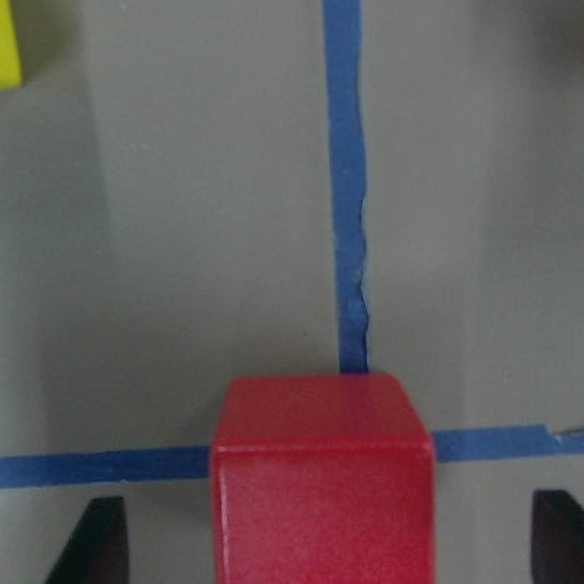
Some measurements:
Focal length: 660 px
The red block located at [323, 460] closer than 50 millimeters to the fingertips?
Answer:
yes
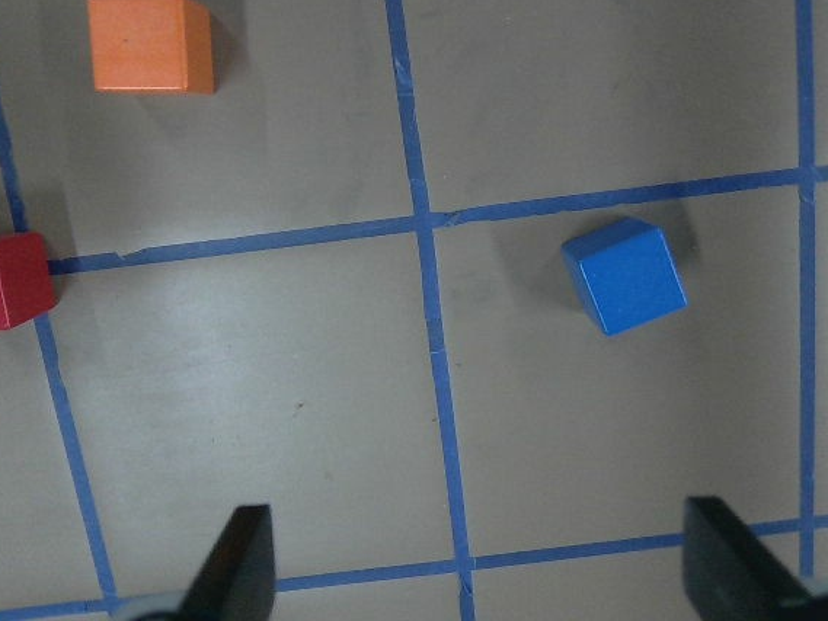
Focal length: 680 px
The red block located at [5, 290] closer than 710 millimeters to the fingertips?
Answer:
yes
